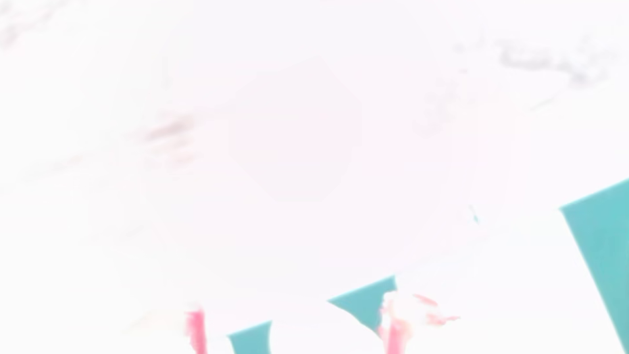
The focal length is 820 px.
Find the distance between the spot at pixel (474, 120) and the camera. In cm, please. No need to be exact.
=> The depth is 18 centimetres.
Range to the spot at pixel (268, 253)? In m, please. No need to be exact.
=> 0.18 metres or so.
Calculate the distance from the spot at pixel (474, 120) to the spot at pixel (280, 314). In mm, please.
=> Close to 62 millimetres.
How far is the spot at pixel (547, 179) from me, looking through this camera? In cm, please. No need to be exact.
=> 17 centimetres or so.
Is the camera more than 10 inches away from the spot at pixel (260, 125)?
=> nope
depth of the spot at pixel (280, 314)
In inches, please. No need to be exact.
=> Around 7 inches.
